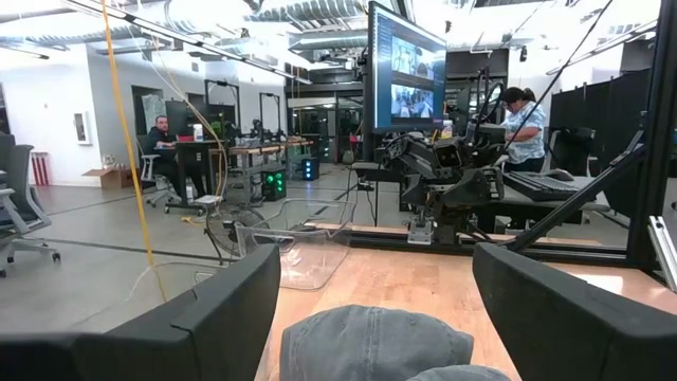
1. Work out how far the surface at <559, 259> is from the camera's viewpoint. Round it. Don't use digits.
sixty-nine centimetres
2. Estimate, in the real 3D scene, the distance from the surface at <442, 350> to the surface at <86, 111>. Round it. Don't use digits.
seven hundred nine centimetres
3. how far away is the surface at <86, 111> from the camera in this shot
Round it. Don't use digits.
five hundred sixty-eight centimetres
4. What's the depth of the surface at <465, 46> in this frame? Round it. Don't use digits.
four hundred ninety-nine centimetres
